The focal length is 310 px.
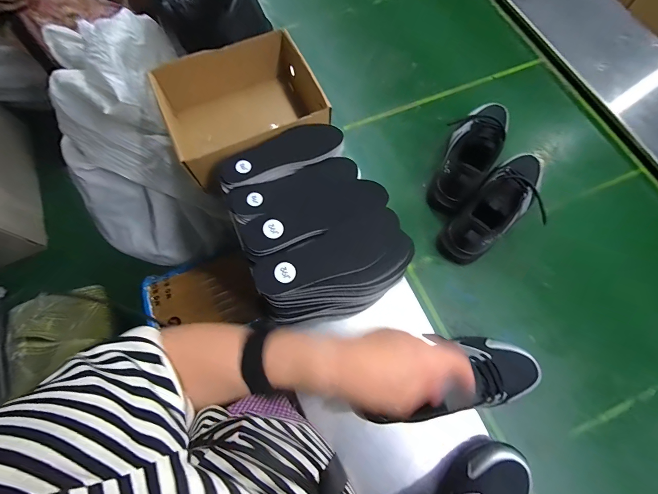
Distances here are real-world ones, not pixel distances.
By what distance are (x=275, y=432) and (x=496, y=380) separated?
0.293 m

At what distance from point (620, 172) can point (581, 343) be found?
37.5 centimetres

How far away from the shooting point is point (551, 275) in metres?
0.559

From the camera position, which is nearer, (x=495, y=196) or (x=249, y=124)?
(x=495, y=196)

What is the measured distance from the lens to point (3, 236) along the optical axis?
1.129m

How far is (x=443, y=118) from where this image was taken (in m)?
0.667

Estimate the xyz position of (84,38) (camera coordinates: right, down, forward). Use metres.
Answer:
(-0.466, -0.399, 0.595)

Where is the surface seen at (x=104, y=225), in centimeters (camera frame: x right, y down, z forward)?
(-53.5, -5.2, 74.2)

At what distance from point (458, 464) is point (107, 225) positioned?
0.850 metres

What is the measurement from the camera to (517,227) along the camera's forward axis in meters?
0.598

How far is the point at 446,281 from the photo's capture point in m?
0.539

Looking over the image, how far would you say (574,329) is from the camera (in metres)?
0.517

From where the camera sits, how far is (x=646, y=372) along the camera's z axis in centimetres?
49.5

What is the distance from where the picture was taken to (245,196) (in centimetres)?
48.2

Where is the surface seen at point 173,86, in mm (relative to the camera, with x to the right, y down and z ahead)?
(-286, -294, 571)

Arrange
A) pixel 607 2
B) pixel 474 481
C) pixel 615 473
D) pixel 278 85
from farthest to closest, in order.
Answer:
pixel 607 2 → pixel 278 85 → pixel 615 473 → pixel 474 481

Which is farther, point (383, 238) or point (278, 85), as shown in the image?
point (278, 85)

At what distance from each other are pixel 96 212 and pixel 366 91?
2.251ft

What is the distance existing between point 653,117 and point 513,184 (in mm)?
499

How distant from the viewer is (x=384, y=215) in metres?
0.440

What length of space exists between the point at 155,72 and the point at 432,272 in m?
0.601

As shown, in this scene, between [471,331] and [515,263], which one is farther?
[515,263]

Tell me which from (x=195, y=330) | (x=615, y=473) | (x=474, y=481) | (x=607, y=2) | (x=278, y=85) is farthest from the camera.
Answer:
(x=607, y=2)
